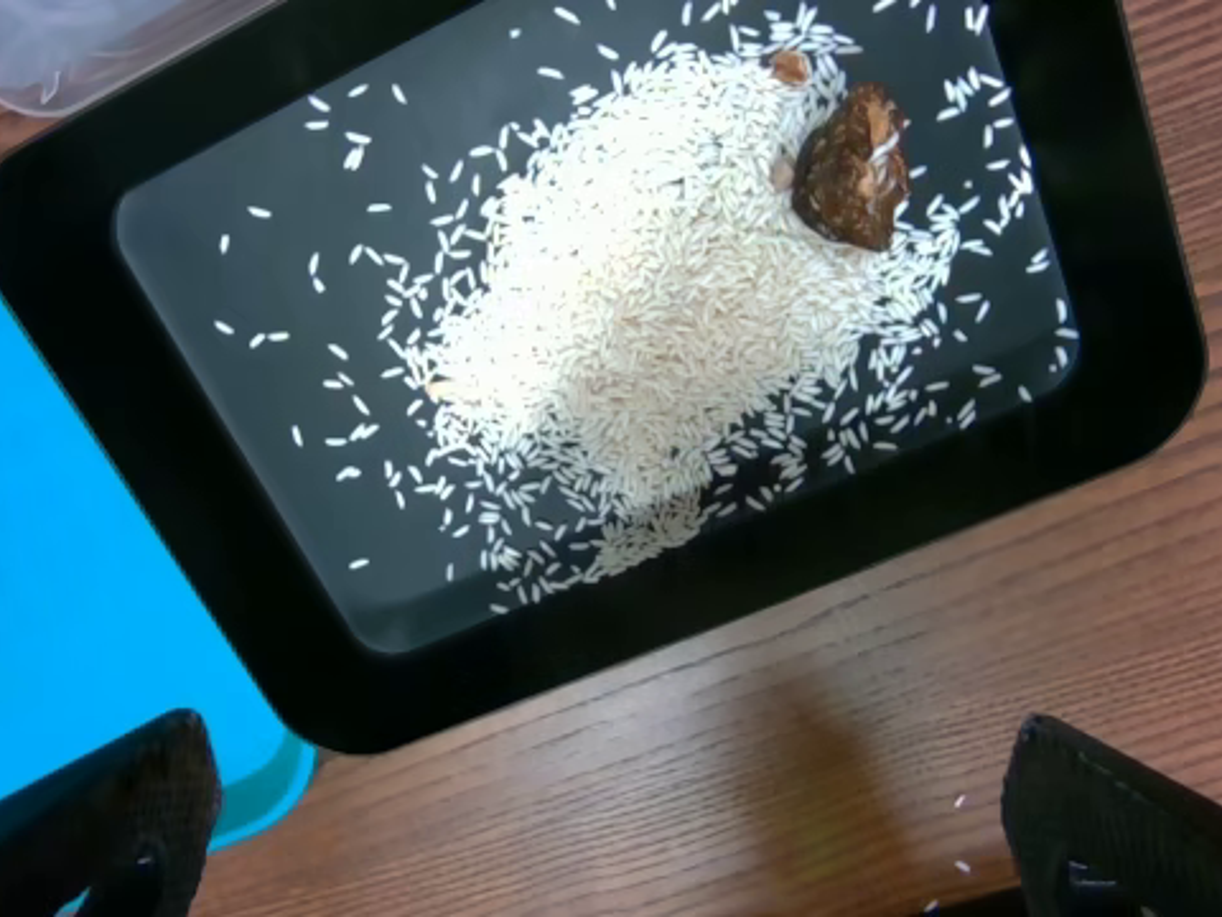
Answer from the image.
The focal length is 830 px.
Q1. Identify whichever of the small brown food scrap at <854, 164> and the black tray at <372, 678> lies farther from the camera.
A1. black tray

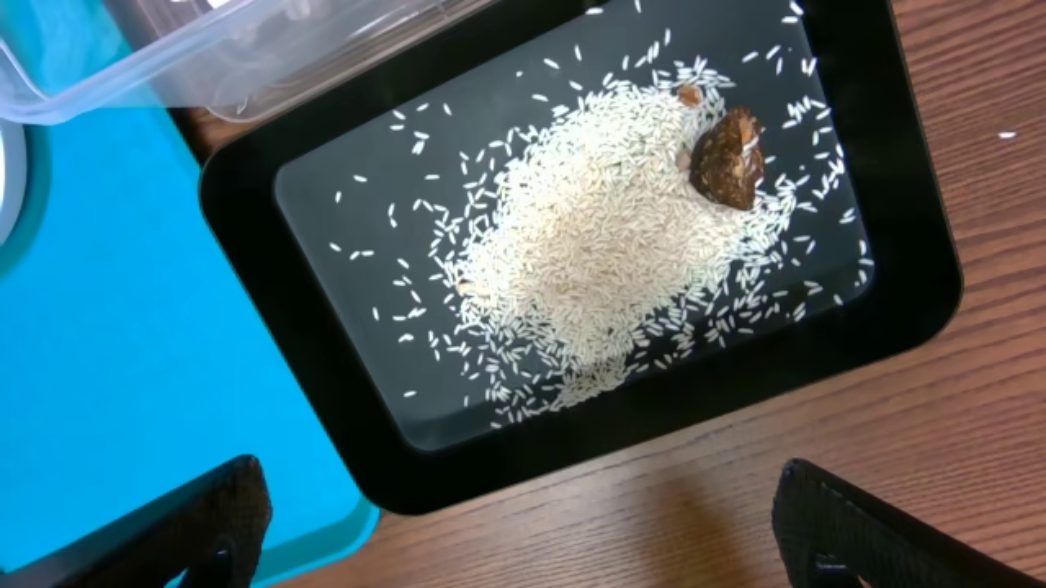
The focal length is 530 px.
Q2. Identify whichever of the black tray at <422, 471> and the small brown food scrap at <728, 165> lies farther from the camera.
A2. black tray

